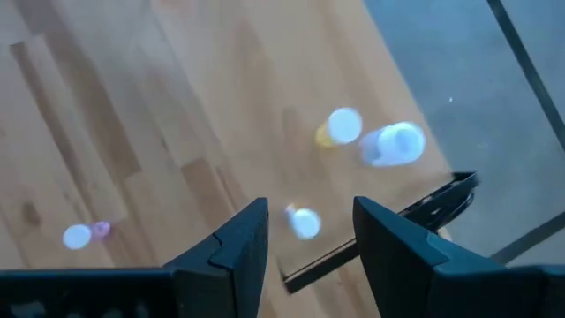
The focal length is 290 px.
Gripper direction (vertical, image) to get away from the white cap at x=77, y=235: up.
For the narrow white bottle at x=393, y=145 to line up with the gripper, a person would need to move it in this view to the left.
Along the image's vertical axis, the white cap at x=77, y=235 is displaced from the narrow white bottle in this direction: down.
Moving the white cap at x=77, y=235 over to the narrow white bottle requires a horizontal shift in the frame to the right.
